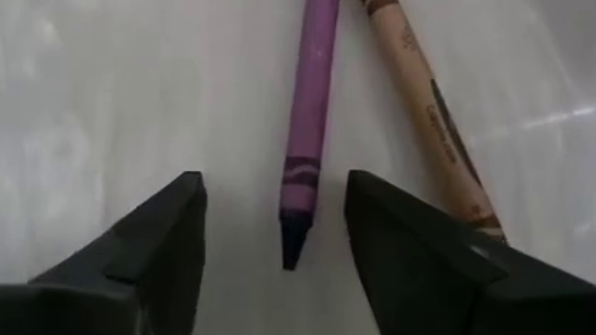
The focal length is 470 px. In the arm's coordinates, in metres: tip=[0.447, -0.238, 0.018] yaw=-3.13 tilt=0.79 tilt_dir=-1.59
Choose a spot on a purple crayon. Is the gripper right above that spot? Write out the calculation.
Purple crayon: pixel (308, 79)
Where the gripper would land: (275, 193)
Gap right in the image ~ 0.008 m
Gap up in the image ~ 0.027 m
Image right, in the arm's axes = (cos(yaw), sin(yaw)) = (cos(-3.13), sin(-3.13)) = (-1.000, -0.012)
Image up, in the arm's axes = (-sin(yaw), cos(yaw)) = (0.012, -1.000)
Move = gap right * image right + gap up * image up = 0.008 * (-1.000, -0.012) + 0.027 * (0.012, -1.000) = (-0.008, -0.027) m
Goal = tip + move = (0.447, -0.238) + (-0.008, -0.027) = (0.439, -0.265) m
Distance to move = sqrt((-0.008)**2 + (-0.027)**2) = 0.028 m
Lined up (within 0.02 m)? 0.028 >= 0.02, so no
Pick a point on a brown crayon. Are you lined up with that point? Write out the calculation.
Brown crayon: pixel (422, 101)
Where the gripper would land: (275, 193)
Gap right in the image ~ 0.037 m
Gap up in the image ~ 0.022 m
Image right, in the arm's axes = (cos(yaw), sin(yaw)) = (cos(-3.13), sin(-3.13)) = (-1.000, -0.012)
Image up, in the arm's axes = (-sin(yaw), cos(yaw)) = (0.012, -1.000)
Move = gap right * image right + gap up * image up = 0.037 * (-1.000, -0.012) + 0.022 * (0.012, -1.000) = (-0.037, -0.022) m
Goal = tip + move = (0.447, -0.238) + (-0.037, -0.022) = (0.410, -0.260) m
Distance to move = sqrt((-0.037)**2 + (-0.022)**2) = 0.043 m
Lined up (within 0.02 m)? 0.043 >= 0.02, so no
